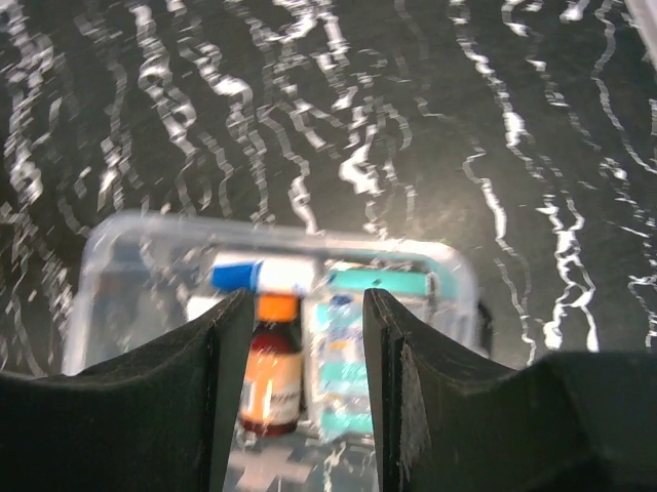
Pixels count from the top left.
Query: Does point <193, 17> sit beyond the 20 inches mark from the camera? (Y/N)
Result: N
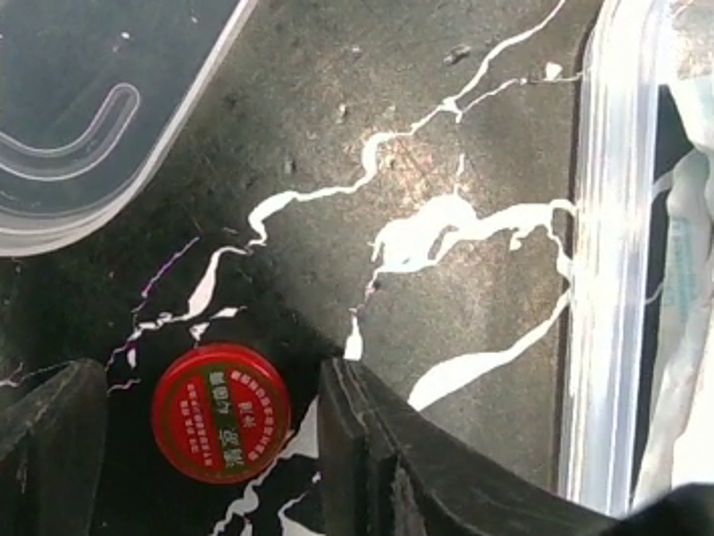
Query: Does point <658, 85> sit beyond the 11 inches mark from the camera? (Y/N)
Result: N
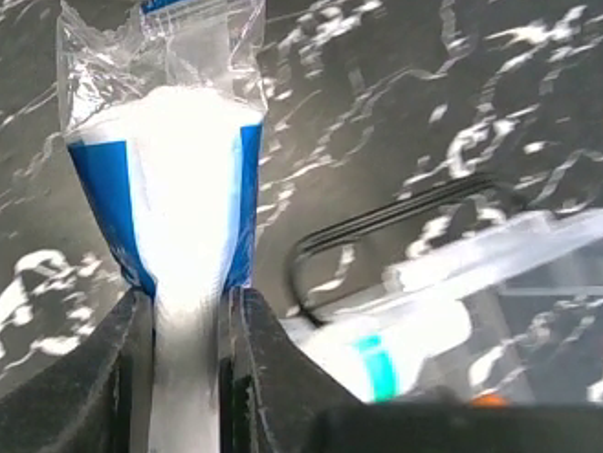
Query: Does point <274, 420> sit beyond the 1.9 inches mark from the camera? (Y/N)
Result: Y
